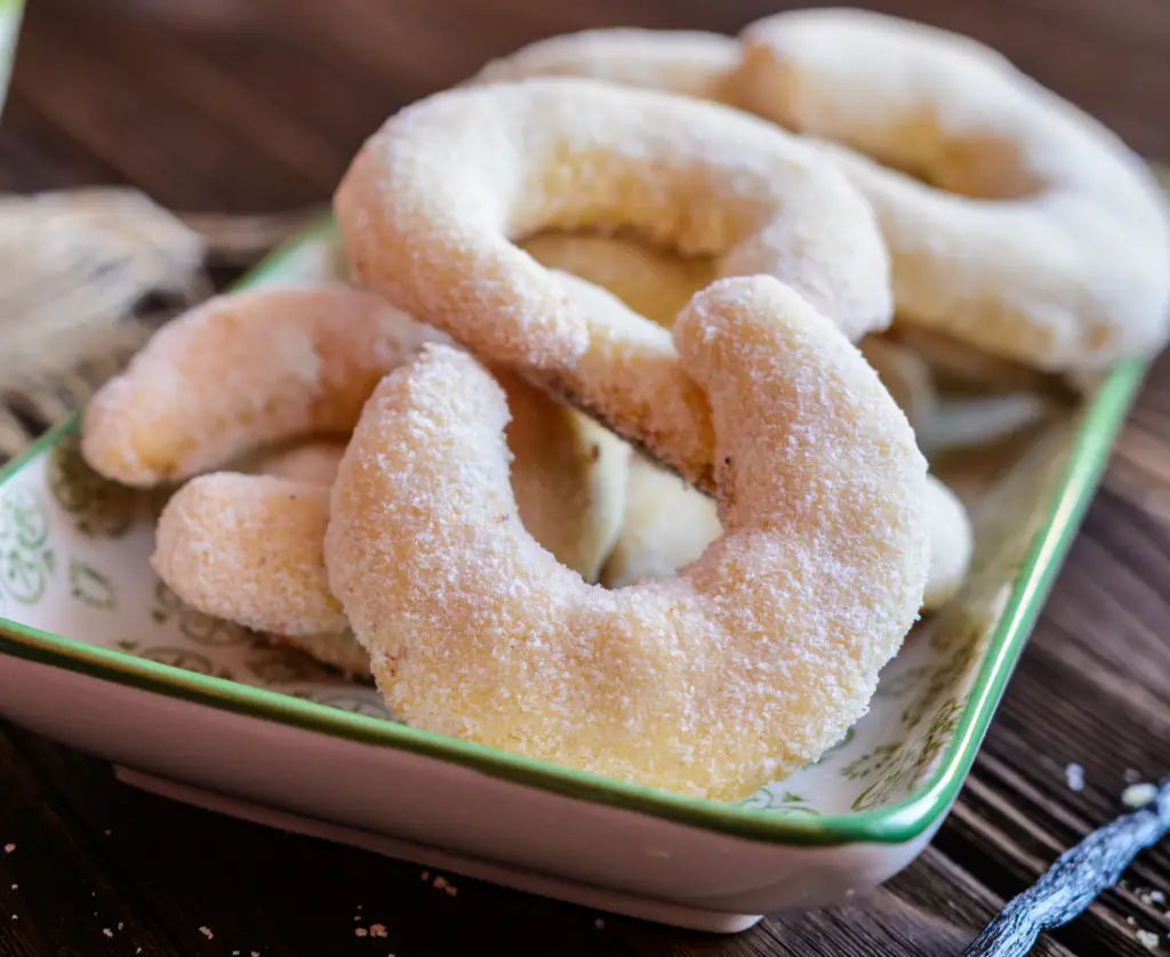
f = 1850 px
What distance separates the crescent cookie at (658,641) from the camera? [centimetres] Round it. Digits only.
18
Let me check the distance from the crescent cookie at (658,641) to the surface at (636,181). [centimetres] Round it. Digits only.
7
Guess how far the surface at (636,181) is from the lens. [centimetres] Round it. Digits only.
23
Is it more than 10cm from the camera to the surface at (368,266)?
yep
